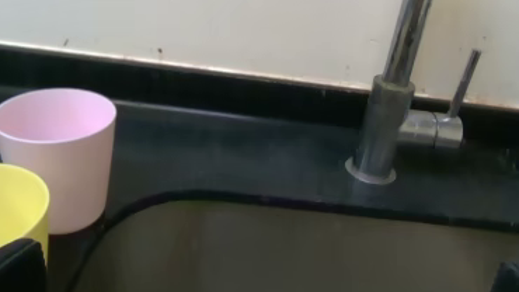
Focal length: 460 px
Which way should I jog the tool to line it up with the tap, left or right? -> right
How far must I push the gripper forward so the fingertips line up with the tap? -> approximately 287 millimetres
